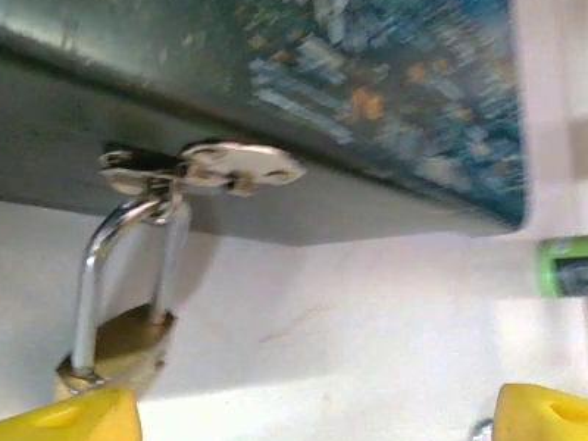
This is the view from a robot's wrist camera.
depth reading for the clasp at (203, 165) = 9.1cm
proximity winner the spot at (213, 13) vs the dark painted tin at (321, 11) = the spot at (213, 13)
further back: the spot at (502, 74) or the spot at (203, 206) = the spot at (502, 74)
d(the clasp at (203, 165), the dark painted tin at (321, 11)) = 3.5cm
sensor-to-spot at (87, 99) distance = 6.9cm
